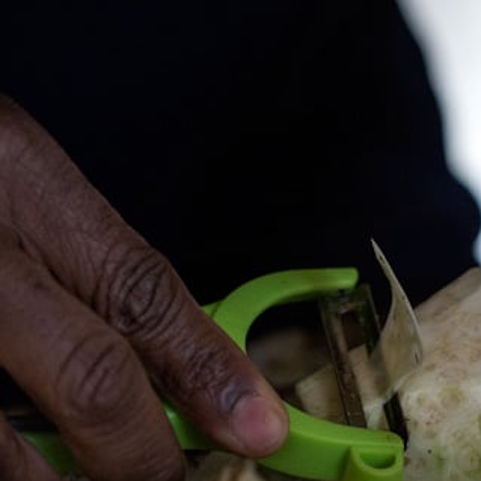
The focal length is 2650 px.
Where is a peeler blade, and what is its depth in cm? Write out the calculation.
Pixel: (352, 355)
Edges: (340, 291), (404, 445)
Size in pixels = √((404 − 340)² + (445 − 291)²) = 167 px
Actual size ≈ 5.0 cm
Distance = focal length × actual size / size in pixels = 2650 × 5.0 / 167 = 79.3 cm
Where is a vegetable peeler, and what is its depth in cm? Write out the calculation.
Pixel: (308, 433)
Edges: (29, 430), (395, 395)
Size in pixels = √((395 − 29)² + (430 − 395)²) = 368 px
Actual size ≈ 10.5 cm
Distance = focal length × actual size / size in pixels = 2650 × 10.5 / 368 = 75.6 cm
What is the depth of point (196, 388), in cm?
74.7
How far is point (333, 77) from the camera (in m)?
1.031
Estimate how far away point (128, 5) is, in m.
0.949
